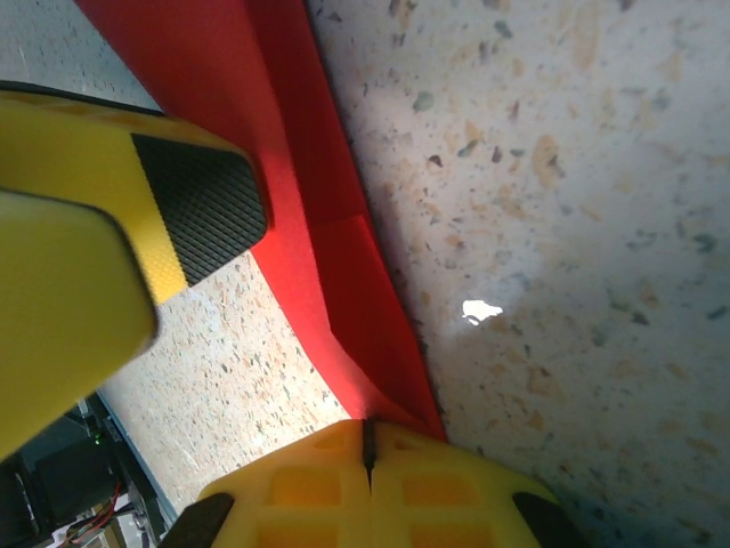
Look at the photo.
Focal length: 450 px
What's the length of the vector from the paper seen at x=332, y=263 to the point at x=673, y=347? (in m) Around 0.051 metres.
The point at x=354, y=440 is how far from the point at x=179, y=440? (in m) Around 0.200 metres.
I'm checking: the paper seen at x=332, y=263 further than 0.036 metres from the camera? Yes.
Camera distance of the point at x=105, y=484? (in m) Around 0.413 metres.
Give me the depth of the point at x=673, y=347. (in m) Around 0.048 metres.
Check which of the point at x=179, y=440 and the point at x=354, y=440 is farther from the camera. The point at x=179, y=440.
